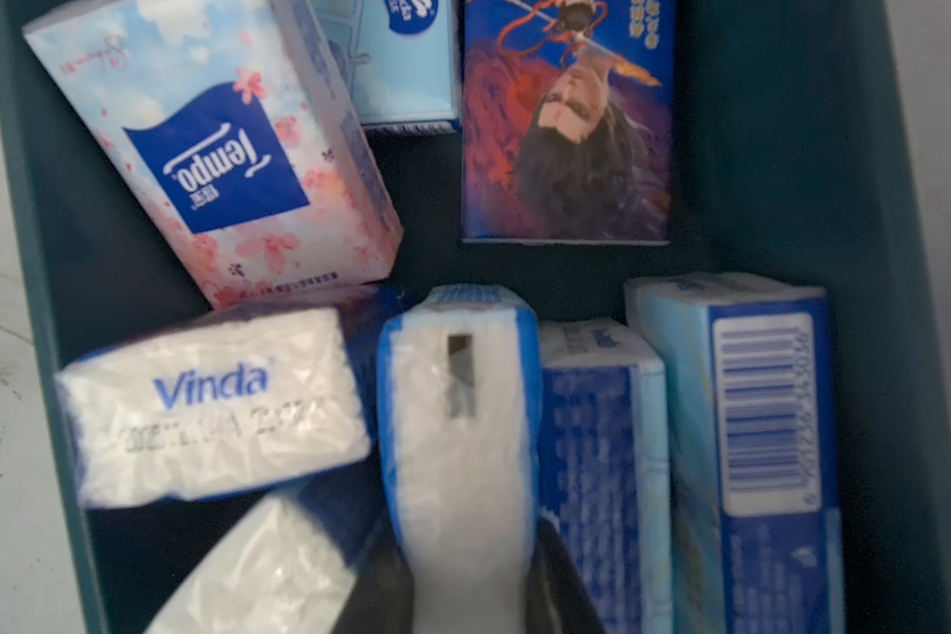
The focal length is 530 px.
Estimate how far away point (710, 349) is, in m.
0.102
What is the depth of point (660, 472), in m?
0.104
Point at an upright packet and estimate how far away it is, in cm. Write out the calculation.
Position in the image: (455, 428)
Endpoints: (388, 503), (537, 503)
Apparent size = 537 - 388 = 149 px
True size ~ 2.3 cm
Distance from the camera = focal length * true size / apparent size = 530 * 2.3 / 149 = 8.2 cm
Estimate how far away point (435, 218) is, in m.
0.160
